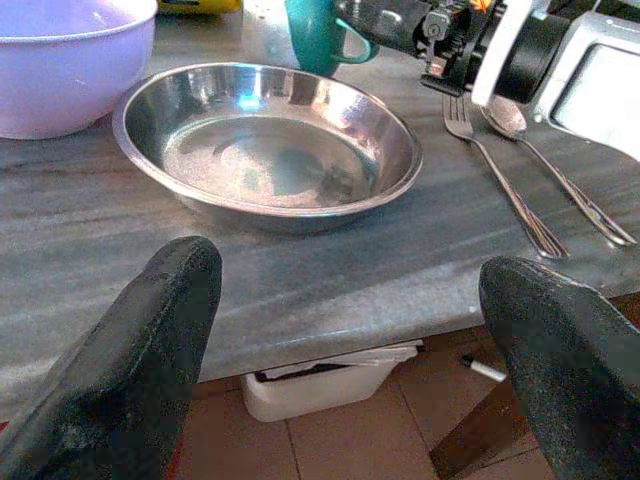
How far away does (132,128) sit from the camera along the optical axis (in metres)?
0.20

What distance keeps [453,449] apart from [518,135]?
2.092 ft

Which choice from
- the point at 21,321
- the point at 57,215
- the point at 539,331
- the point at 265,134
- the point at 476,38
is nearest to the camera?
the point at 539,331

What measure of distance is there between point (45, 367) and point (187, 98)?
16.5 centimetres

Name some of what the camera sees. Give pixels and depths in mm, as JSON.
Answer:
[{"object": "metal fork", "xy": [504, 183], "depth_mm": 262}]

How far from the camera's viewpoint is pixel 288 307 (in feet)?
0.55

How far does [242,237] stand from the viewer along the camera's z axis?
190 mm

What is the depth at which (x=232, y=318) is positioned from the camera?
15.9 centimetres

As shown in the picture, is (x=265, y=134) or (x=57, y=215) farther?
(x=265, y=134)

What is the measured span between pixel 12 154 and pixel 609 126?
303 mm

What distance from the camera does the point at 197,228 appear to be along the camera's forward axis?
0.19m

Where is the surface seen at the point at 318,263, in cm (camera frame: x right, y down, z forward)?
(-0.3, 1.1, 18.7)

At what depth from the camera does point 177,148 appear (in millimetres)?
220

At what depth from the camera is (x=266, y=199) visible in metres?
0.21

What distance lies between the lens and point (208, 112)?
247 mm

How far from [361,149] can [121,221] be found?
0.14 metres

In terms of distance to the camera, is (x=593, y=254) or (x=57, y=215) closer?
(x=57, y=215)

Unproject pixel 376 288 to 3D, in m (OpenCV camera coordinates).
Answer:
(0.023, 0.022, 0.182)
